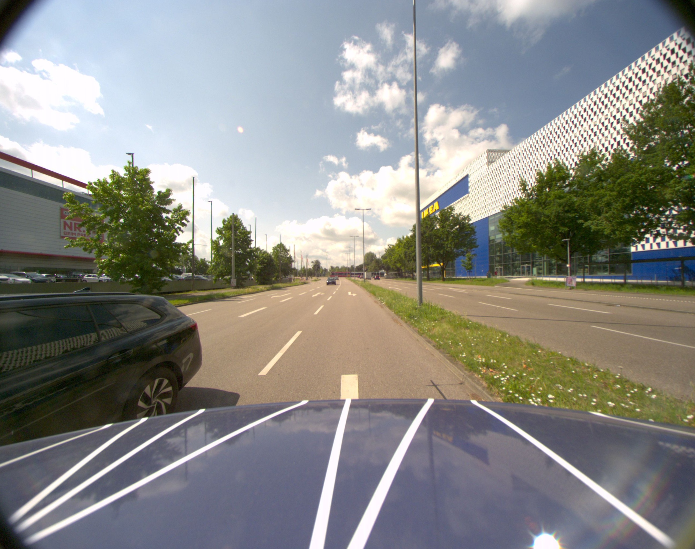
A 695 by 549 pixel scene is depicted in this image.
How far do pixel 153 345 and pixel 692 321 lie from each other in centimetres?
1605

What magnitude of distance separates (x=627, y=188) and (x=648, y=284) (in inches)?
686

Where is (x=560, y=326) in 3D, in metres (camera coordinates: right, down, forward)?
(6.62, 1.54, 7.64)

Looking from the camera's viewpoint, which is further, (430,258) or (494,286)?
(430,258)

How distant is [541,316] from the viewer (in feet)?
31.1

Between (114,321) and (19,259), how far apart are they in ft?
295

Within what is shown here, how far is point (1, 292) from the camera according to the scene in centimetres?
1454

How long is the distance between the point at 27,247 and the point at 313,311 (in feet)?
284

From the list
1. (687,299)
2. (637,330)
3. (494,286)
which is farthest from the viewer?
(494,286)

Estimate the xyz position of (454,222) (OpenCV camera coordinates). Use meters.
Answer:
(20.11, -10.49, 46.48)

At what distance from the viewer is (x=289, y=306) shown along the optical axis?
1353 centimetres

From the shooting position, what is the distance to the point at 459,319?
7417 millimetres

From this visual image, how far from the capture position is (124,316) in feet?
8.22

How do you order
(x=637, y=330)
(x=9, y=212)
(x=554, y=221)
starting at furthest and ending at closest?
(x=9, y=212), (x=554, y=221), (x=637, y=330)

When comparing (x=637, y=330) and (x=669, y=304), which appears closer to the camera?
(x=637, y=330)

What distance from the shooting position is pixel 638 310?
11863 millimetres

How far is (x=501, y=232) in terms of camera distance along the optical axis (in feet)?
110

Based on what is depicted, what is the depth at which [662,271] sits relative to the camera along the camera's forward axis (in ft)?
95.2

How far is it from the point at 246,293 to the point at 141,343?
22.5 m

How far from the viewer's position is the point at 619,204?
17.9 m

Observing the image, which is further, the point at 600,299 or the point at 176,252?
the point at 176,252

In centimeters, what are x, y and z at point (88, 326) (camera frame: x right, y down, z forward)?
(-227, 43, 213)

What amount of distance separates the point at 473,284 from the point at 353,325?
31.5 metres
